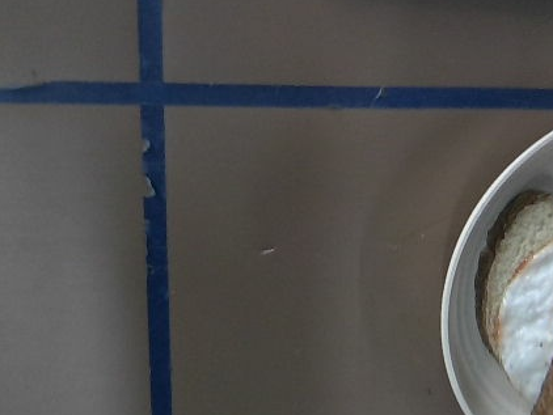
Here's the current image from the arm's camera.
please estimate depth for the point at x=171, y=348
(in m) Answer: 0.290 m
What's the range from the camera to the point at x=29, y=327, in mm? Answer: 283 mm
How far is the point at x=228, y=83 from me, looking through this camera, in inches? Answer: 10.6 in
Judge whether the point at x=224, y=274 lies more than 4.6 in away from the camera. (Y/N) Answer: Y
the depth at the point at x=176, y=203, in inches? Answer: 10.9 in
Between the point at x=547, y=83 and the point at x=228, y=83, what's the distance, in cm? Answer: 14.7 cm
